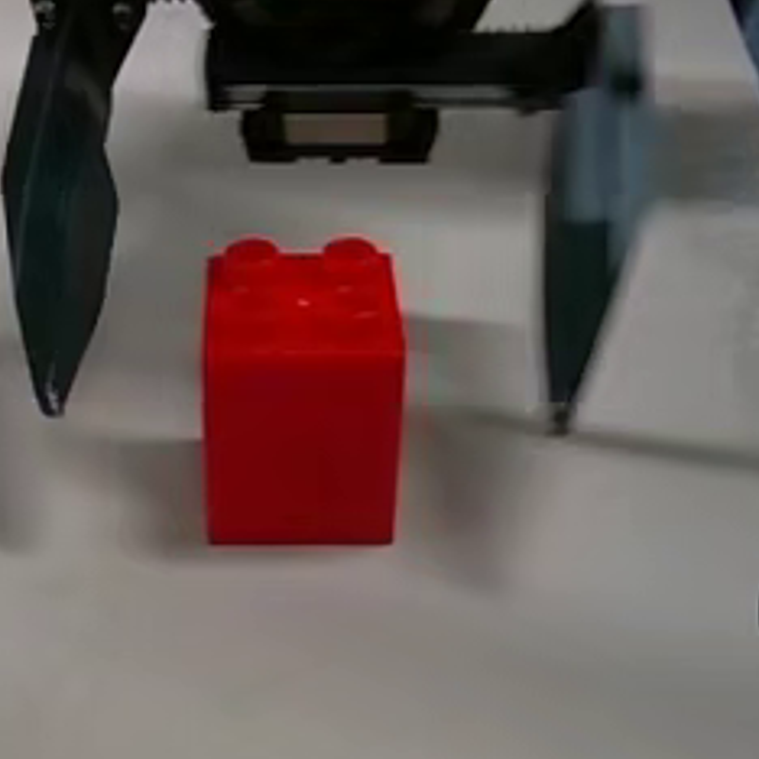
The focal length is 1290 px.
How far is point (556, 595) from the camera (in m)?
0.20
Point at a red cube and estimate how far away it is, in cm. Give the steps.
Pixel: (303, 394)
Endpoints: (303, 254), (303, 546)
Size in the image = 546 − 254 = 292 px
Physical size ≈ 4.7 cm
Depth = focal length × physical size / size in the image = 1290 × 4.7 / 292 = 20.8 cm
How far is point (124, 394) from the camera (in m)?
0.24
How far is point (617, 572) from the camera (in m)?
0.20
